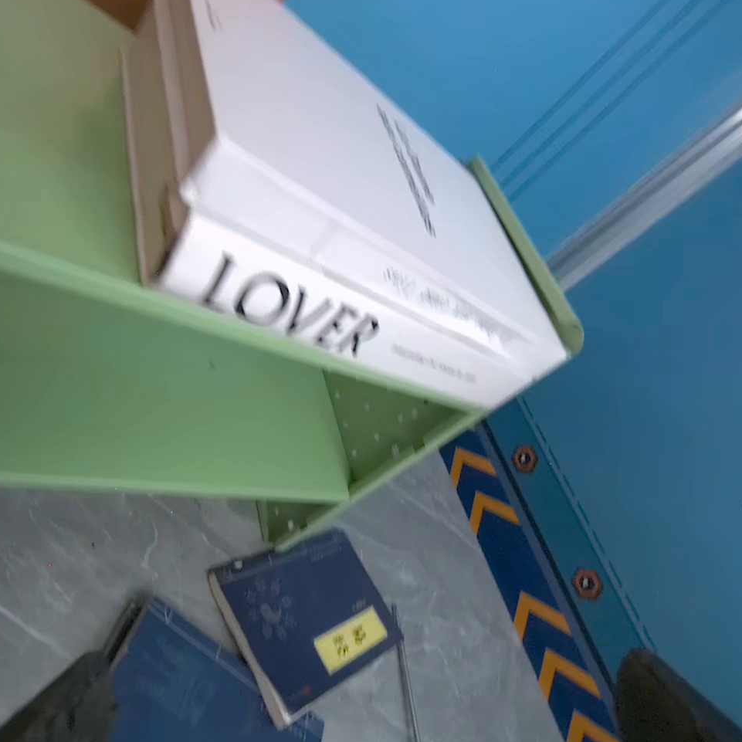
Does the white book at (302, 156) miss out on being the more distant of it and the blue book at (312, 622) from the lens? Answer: Yes
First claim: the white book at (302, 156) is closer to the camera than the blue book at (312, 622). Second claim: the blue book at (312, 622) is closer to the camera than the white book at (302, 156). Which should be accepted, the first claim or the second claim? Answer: The first claim
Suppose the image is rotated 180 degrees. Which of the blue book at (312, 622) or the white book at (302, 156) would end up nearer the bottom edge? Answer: The white book
